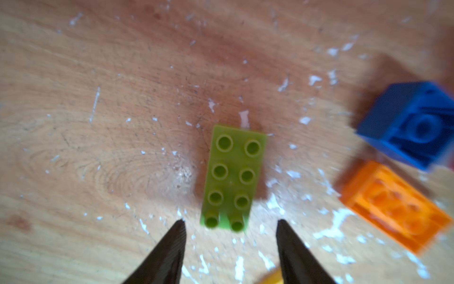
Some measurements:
> To keep the lime brick at x=233, y=177 from colliding with the blue brick at x=412, y=125, which sideways direction in the image should it not be moved, left or right?
right
> If the blue brick at x=412, y=125 slid a bit rightward in the camera's view, would the room between it and the gripper become larger or smaller?
larger
